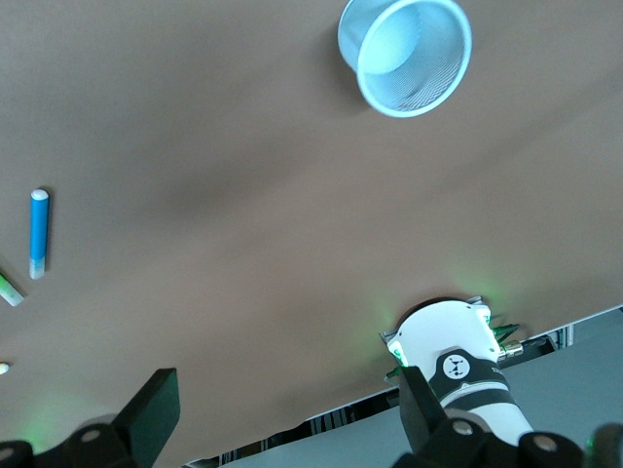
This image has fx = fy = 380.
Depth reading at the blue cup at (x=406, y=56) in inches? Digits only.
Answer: 14.5
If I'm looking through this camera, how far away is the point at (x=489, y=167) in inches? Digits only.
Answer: 18.9
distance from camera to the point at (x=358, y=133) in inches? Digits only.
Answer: 16.7
